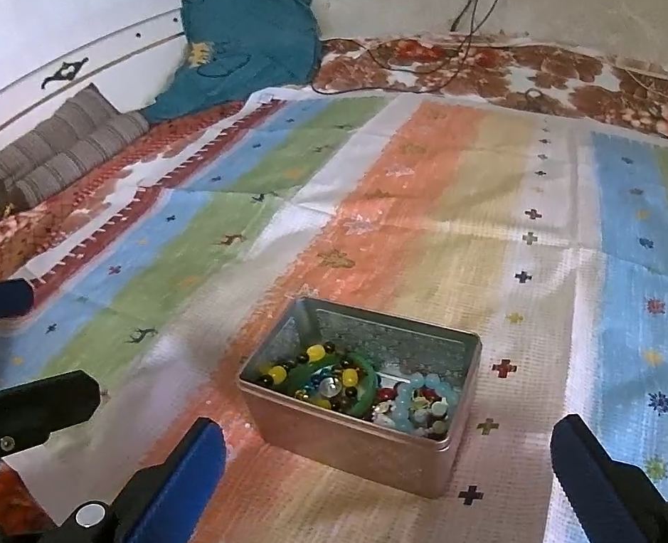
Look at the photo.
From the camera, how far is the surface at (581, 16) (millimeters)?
788 mm
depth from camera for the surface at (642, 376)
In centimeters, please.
28.6 cm
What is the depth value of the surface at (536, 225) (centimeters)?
45.1 cm
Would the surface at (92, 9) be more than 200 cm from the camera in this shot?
no
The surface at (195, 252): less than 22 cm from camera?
no
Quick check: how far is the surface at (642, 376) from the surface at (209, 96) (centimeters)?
99.0 cm
